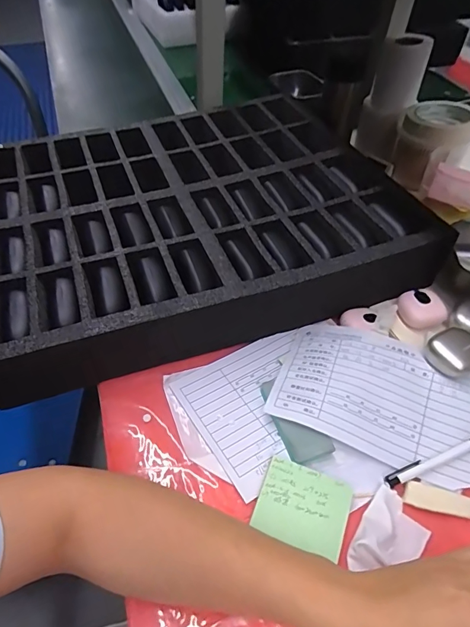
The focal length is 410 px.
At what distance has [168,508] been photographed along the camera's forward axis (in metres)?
0.293

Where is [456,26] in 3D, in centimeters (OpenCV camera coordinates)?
(54.0, -70.0, 110.7)

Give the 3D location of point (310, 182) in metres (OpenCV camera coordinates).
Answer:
(0.101, -0.179, 0.590)

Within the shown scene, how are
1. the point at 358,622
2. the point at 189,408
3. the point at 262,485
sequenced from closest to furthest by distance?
the point at 358,622 → the point at 262,485 → the point at 189,408

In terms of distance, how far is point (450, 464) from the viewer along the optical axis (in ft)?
1.300

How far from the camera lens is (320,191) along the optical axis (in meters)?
0.571

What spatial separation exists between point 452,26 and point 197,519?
4.291 ft

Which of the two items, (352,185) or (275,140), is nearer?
(352,185)

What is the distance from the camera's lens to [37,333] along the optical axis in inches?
15.01

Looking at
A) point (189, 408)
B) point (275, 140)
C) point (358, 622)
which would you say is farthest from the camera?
point (275, 140)

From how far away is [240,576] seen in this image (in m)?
0.273

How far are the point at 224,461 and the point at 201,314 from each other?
0.146m

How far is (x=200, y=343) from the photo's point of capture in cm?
45.2

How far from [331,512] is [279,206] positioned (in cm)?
36.2

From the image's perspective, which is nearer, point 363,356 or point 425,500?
point 425,500

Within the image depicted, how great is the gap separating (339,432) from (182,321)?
0.188 meters

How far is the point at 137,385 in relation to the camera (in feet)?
1.443

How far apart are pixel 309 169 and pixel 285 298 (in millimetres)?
245

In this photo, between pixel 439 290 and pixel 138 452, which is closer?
pixel 138 452

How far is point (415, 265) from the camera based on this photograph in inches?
20.01

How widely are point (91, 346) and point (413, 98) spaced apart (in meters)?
0.637

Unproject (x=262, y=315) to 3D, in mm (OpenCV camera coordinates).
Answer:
(29, 3, 459)

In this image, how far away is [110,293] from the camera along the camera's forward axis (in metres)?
0.429
